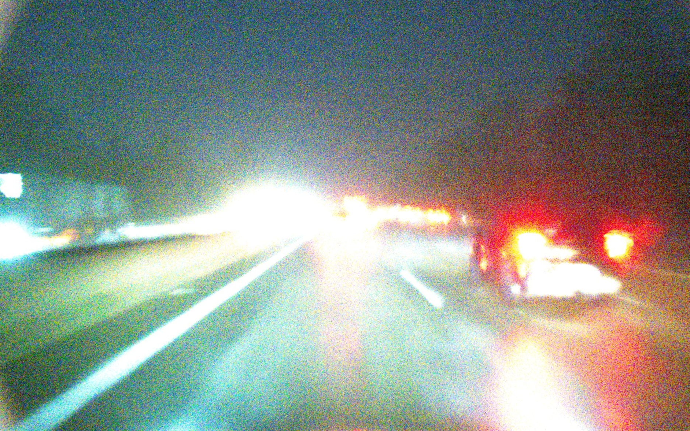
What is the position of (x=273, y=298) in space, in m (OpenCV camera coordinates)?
(-1.30, 1.46, 10.84)

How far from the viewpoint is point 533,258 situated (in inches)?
324

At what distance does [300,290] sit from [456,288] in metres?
3.39

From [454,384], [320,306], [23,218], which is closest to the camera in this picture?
[454,384]

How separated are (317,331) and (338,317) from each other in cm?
100

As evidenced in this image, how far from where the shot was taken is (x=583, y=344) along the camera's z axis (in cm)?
723

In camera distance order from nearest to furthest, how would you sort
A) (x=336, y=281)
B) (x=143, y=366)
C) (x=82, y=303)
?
(x=143, y=366) < (x=82, y=303) < (x=336, y=281)

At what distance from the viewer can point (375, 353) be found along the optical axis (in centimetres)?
662

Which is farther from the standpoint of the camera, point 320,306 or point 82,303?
point 320,306

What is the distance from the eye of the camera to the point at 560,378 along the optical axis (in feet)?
18.6

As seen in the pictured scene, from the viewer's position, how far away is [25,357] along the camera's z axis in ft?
20.7

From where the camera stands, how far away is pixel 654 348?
274 inches

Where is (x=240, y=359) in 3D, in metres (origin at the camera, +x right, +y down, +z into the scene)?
(-1.12, 1.47, 6.36)

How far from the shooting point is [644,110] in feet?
199

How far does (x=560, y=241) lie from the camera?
829cm

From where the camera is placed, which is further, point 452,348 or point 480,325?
point 480,325

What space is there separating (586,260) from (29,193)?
3022 centimetres

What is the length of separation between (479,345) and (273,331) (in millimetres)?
2726

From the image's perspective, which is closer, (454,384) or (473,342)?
(454,384)

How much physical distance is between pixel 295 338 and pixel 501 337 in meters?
2.67

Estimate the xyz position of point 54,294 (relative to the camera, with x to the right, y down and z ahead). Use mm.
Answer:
(-3593, 934, 7386)

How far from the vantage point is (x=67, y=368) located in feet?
19.6

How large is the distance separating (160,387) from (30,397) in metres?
1.04
